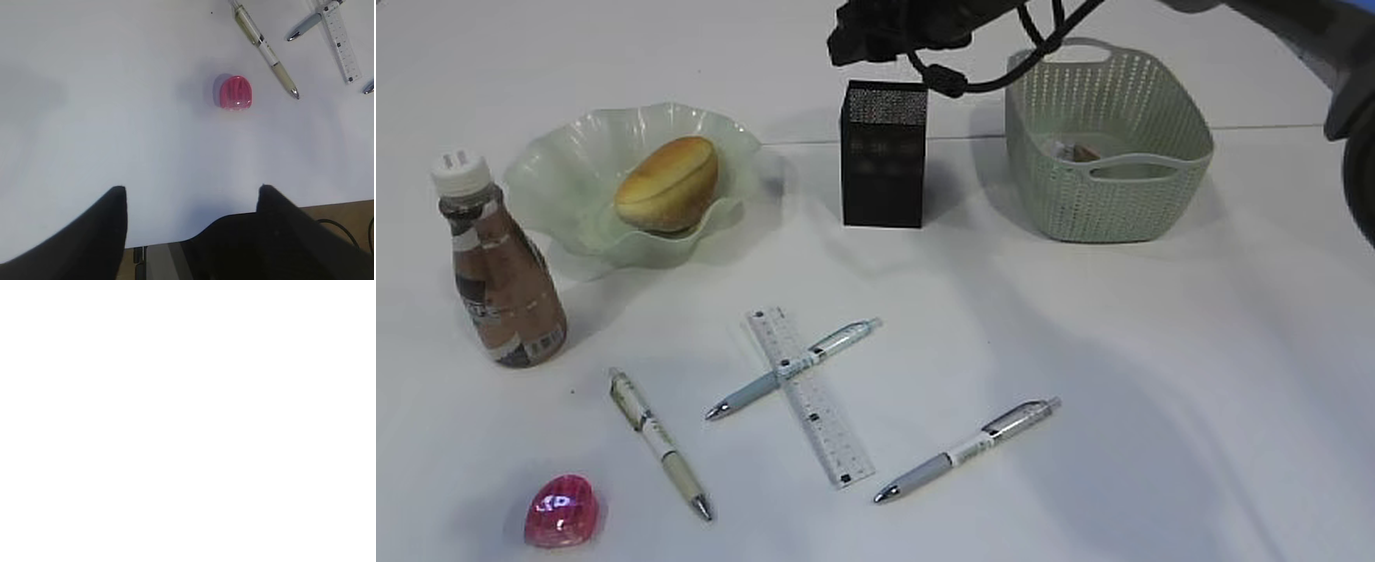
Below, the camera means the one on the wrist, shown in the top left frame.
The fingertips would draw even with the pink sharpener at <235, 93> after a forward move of 23.7cm.
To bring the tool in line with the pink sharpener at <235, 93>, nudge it right.
